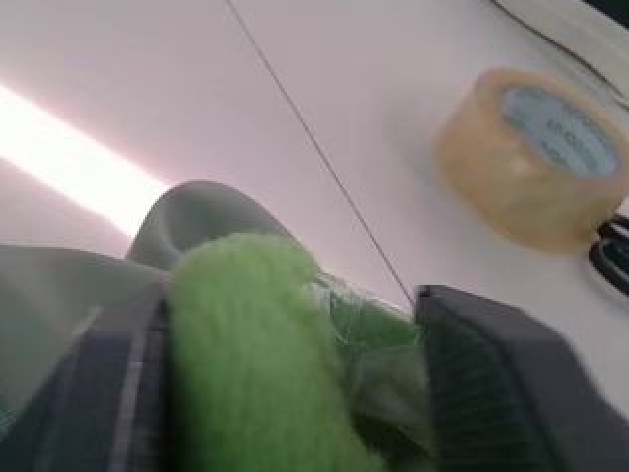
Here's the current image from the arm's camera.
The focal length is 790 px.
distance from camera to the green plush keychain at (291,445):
0.075 metres
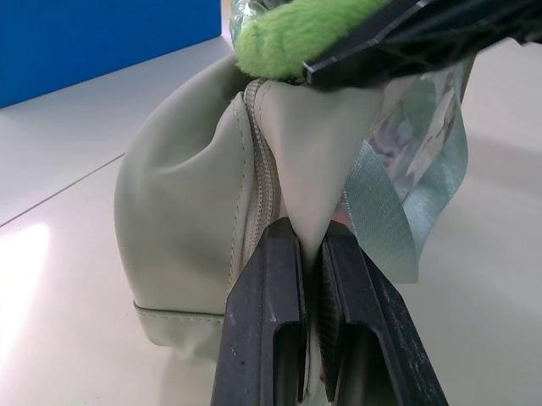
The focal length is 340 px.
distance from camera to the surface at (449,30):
0.087 metres
